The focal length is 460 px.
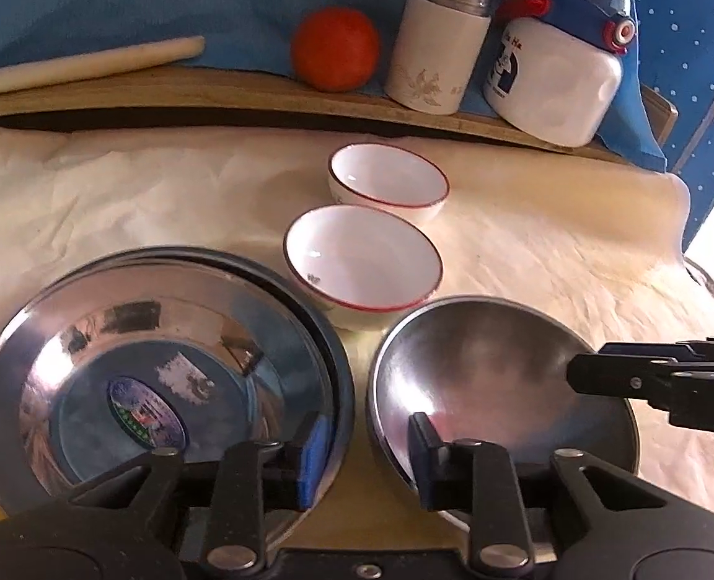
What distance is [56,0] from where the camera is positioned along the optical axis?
262 millimetres

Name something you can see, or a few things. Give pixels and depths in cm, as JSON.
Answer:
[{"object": "shiny round steel plate", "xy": [159, 382], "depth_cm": 20.3}, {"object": "round brushed-steel bowl", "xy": [488, 375], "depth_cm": 20.1}]

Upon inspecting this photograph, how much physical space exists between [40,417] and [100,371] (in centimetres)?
4.0

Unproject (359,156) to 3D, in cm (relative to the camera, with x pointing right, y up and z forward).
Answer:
(0.2, 10.3, 34.9)

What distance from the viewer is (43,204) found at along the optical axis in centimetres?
28.0

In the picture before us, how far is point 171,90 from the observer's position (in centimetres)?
30.8

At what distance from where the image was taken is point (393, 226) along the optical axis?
0.944 feet

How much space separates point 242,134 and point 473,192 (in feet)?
0.686

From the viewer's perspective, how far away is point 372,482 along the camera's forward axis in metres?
0.194

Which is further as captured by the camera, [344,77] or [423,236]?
[344,77]

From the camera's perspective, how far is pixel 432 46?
0.314 metres

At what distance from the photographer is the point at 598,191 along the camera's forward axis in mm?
397

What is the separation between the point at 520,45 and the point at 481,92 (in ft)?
0.220

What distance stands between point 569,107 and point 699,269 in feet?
4.139

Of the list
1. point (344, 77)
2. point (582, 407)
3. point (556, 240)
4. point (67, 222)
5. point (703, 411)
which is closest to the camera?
point (703, 411)

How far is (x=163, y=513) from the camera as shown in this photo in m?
0.069

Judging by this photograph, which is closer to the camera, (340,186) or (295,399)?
(295,399)

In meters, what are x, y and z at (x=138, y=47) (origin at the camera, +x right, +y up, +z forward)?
(-0.176, 0.198, 0.308)
